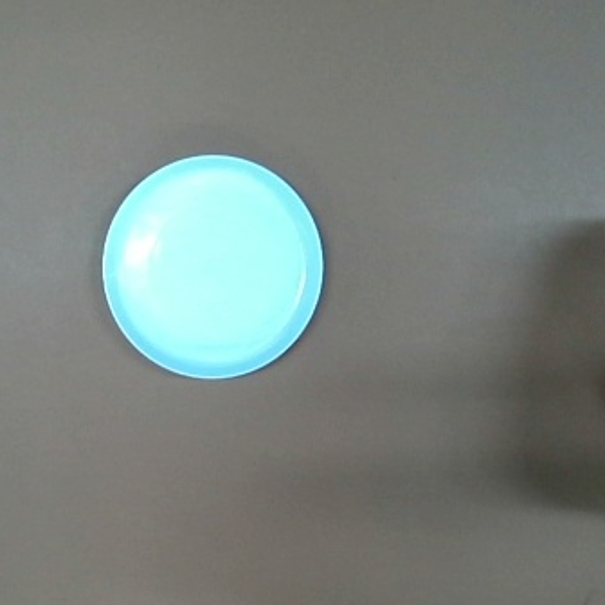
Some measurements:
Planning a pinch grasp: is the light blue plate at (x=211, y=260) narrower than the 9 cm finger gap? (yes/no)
No
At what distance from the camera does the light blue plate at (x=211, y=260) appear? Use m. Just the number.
0.599
